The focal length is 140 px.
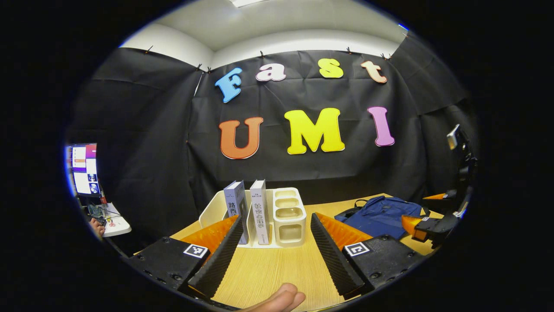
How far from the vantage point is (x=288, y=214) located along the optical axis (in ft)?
1.350

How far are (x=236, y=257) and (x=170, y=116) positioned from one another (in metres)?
0.996

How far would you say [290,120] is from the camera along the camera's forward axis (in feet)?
2.622

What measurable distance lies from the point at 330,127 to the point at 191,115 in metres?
0.991

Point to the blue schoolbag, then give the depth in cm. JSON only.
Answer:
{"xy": [381, 214], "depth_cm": 37.5}

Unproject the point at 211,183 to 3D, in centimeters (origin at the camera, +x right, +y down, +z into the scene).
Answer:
(-44.8, 19.6, 85.5)

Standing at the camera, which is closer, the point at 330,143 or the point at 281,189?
the point at 281,189

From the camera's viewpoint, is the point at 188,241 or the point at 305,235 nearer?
the point at 188,241

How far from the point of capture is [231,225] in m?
0.116

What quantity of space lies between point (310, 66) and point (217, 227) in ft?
3.624

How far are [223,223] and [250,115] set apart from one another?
84.9 cm

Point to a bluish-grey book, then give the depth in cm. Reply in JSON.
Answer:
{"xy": [236, 203], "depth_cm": 36.2}

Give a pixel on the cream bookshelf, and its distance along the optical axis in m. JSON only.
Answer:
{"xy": [277, 212], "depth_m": 0.399}

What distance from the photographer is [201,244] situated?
7.3 centimetres

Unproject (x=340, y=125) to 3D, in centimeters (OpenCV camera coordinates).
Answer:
(38.1, -21.9, 72.6)

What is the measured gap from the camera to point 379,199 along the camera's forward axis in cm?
47.8

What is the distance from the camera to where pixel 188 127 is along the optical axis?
33.56 inches

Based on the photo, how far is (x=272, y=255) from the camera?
0.305 m

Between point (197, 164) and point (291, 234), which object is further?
point (197, 164)

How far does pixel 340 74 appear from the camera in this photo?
2.324ft

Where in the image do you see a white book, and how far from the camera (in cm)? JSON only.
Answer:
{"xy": [259, 208], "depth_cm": 36.5}
